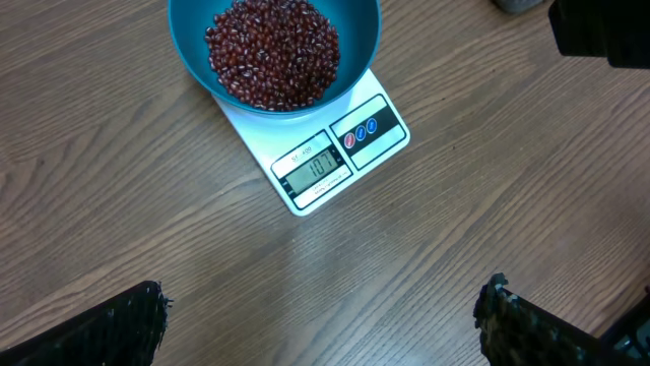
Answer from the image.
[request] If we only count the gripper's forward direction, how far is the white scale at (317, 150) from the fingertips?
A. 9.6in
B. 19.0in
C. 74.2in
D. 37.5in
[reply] A
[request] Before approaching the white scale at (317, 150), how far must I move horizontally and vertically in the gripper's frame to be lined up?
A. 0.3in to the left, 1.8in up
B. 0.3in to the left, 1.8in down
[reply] B
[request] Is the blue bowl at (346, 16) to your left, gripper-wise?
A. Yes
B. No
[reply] B
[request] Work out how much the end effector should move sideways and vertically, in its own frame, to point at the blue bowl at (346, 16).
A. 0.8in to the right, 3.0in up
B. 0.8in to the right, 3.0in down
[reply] A
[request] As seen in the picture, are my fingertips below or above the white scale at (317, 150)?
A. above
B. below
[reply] B
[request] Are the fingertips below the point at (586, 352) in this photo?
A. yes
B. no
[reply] B
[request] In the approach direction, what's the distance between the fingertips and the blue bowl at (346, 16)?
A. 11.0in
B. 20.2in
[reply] A
